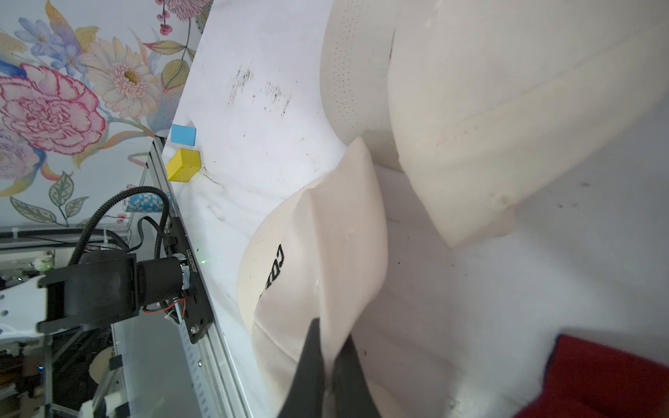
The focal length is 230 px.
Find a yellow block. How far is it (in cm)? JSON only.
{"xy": [184, 164], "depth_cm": 36.7}
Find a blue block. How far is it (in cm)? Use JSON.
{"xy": [182, 132], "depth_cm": 40.0}
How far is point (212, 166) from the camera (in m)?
0.360
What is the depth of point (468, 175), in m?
0.077
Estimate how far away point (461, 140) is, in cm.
7.5
